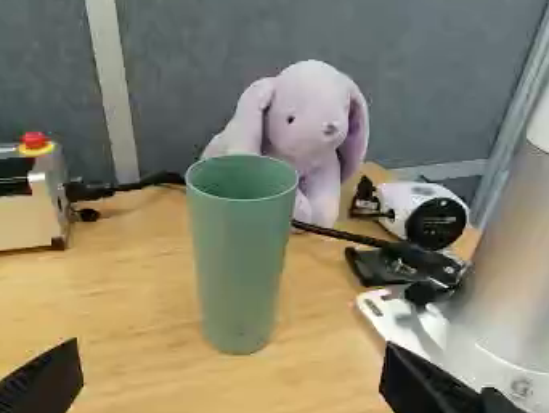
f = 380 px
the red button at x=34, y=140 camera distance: 50cm.
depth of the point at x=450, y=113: 89cm.
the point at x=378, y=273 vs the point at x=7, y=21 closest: The point at x=378, y=273.
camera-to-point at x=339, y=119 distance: 51cm.
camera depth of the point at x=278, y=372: 34cm.
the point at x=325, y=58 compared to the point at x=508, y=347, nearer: The point at x=508, y=347.
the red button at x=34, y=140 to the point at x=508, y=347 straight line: 58cm.
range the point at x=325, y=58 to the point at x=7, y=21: 50cm.
